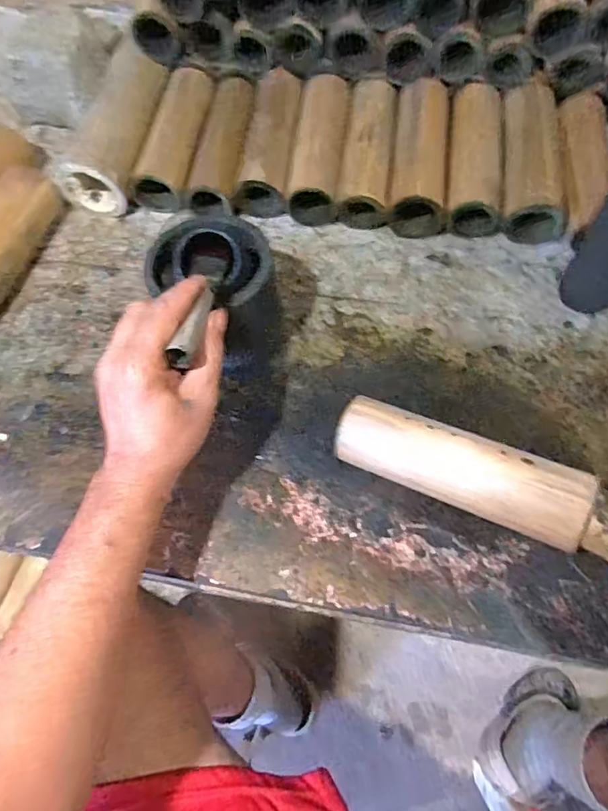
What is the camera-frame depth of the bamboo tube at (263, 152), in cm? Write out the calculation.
Edges: (278, 68), (257, 216)
True size across the line of sight ≈ 16.6 cm
Size in pixels = √((278 - 257)² + (216 - 68)²) = 149 px
Focal length ≈ 530 px
Distance from the camera = focal length · true size / size in pixels = 530 · 16.6 / 149 = 59.0 cm
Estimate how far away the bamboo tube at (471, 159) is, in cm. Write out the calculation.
Edges: (478, 82), (472, 237)
True size across the line of sight ≈ 16.5 cm
Size in pixels = √((478 - 472)² + (237 - 82)²) = 155 px
Distance from the camera = focal length · true size / size in pixels = 530 · 16.5 / 155 = 56.4 cm
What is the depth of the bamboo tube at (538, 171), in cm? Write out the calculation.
Edges: (534, 80), (534, 244)
True size across the line of sight ≈ 17.1 cm
Size in pixels = 244 - 80 = 164 px
Distance from the camera = focal length · true size / size in pixels = 530 · 17.1 / 164 = 55.3 cm
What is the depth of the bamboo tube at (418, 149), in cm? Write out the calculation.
Edges: (420, 79), (415, 238)
True size across the line of sight ≈ 17.1 cm
Size in pixels = √((420 - 415)² + (238 - 79)²) = 159 px
Distance from the camera = focal length · true size / size in pixels = 530 · 17.1 / 159 = 57.0 cm
